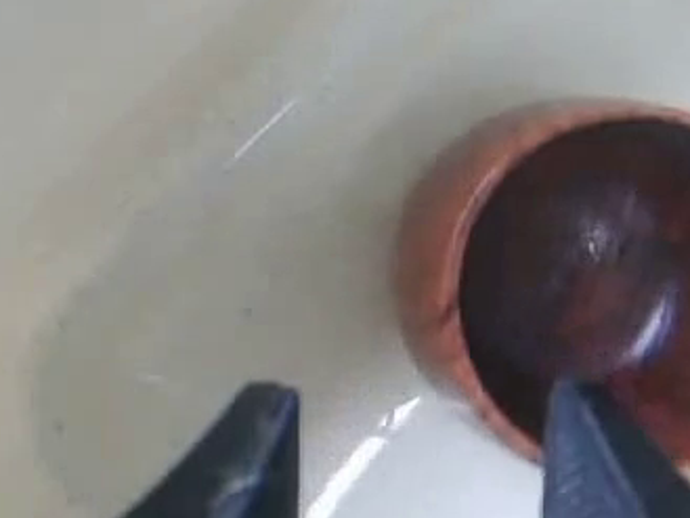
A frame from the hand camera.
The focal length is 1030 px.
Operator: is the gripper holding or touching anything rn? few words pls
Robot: Nothing clearly held; jaws look open
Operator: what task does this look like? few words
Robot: Possibly reaching to pick something up
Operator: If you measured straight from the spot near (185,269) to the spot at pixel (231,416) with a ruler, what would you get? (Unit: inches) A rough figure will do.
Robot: 5
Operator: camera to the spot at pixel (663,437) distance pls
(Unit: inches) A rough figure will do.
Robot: 7
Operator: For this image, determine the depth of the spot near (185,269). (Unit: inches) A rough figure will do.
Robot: 9
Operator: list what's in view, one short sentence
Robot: A reddish-brown round bowl-like object on a shiny pale surface, with two dark gripper fingers at the bottom edge.
